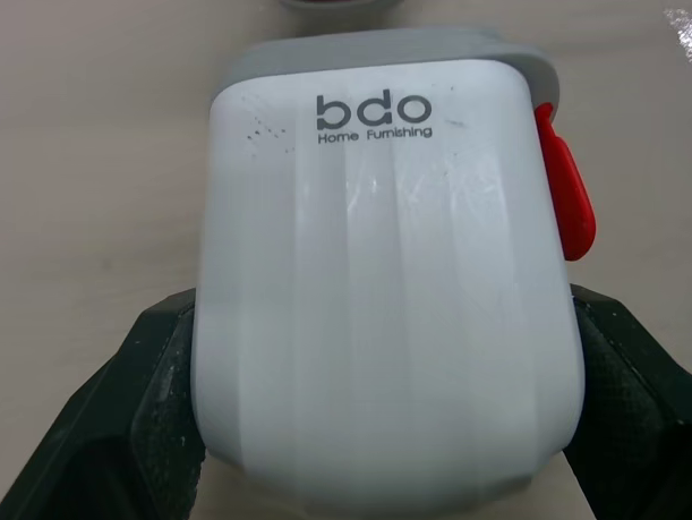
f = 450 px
Query: Checking: how far is the point at (x=429, y=138) from my camera right now? Tell me briefly.
Result: Measured from the camera, the point at (x=429, y=138) is 7.2 cm away.
Query: Checking: how far is the point at (x=458, y=180) from my camera right now? Tell me briefly.
Result: Measured from the camera, the point at (x=458, y=180) is 7.0 cm away.
Query: Checking: how far is the point at (x=160, y=364) from my camera right now? Tell me briefly.
Result: Measured from the camera, the point at (x=160, y=364) is 6.6 cm away.
Query: Checking: how far is the point at (x=534, y=161) from my camera right now? Tell me briefly.
Result: Measured from the camera, the point at (x=534, y=161) is 7.5 cm away.
Query: Checking: how far is the point at (x=367, y=154) from my camera right now? Tell me briefly.
Result: Measured from the camera, the point at (x=367, y=154) is 7.2 cm away.
Query: Checking: how far is the point at (x=223, y=197) from my camera right now? Tell me briefly.
Result: Measured from the camera, the point at (x=223, y=197) is 7.4 cm away.
Query: How far away does the point at (x=373, y=388) sit from the point where this was shot? Tell me briefly.
Result: The range from the camera to the point at (x=373, y=388) is 6.0 cm.
